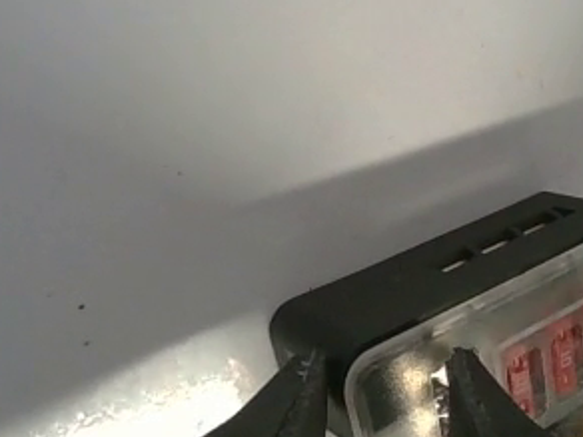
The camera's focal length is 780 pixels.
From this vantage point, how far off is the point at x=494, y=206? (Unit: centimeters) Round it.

Around 19 centimeters

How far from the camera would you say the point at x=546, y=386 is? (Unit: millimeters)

Around 160 millimeters

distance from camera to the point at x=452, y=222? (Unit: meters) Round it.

Around 0.18 meters

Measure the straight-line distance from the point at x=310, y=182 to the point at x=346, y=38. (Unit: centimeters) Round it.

Around 3 centimeters

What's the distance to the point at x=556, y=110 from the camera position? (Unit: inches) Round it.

Around 8 inches

